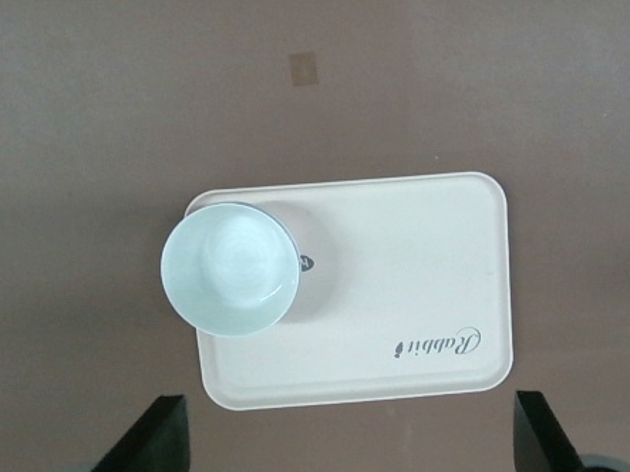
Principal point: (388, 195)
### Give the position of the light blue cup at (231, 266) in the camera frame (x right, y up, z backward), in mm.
(-148, -67, -518)

